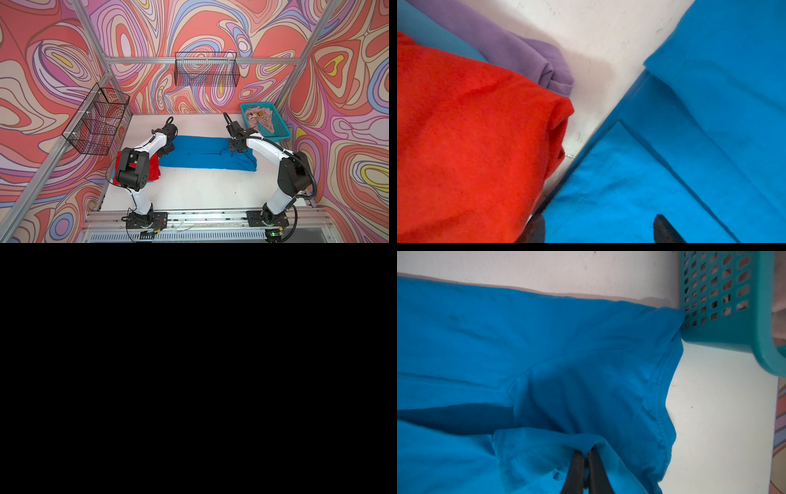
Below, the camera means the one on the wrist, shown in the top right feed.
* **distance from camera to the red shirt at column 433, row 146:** 9.5 cm
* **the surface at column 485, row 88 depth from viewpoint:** 10.0 cm
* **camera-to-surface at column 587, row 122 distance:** 14.3 cm
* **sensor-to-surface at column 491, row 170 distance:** 9.8 cm
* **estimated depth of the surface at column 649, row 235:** 14.4 cm
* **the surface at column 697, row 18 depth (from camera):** 11.8 cm
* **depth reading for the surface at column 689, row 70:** 12.2 cm
